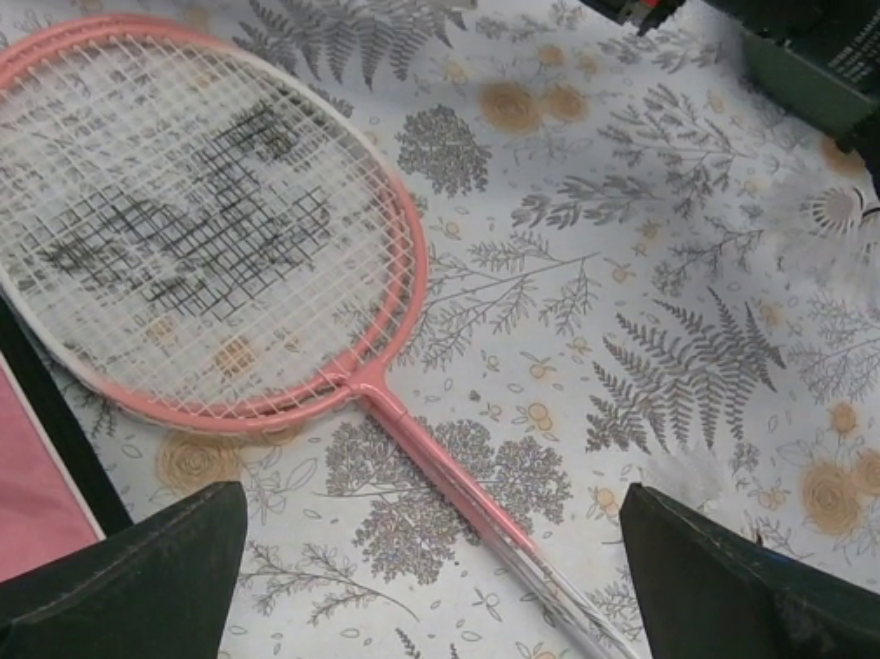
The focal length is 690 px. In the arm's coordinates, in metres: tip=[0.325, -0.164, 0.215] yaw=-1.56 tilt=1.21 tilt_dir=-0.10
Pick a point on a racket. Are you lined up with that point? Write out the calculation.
Racket: pixel (185, 224)
Spot straight below the gripper: (324, 578)
Offset right in the image ≈ -0.084 m
Offset up in the image ≈ 0.177 m
Image right, in the arm's axes = (cos(yaw), sin(yaw)) = (cos(-1.56), sin(-1.56)) = (0.011, -1.000)
Image up, in the arm's axes = (-sin(yaw), cos(yaw)) = (1.000, 0.011)
Move = offset right × image right + offset up × image up = -0.084 × (0.011, -1.000) + 0.177 × (1.000, 0.011) = (0.176, 0.086) m
Target = tip + move = (0.325, -0.164) + (0.176, 0.086) = (0.501, -0.078) m
Distance to move = √(0.176² + 0.086²) = 0.196 m
Lined up (within 0.02 m)? 0.196 ≥ 0.02, so no
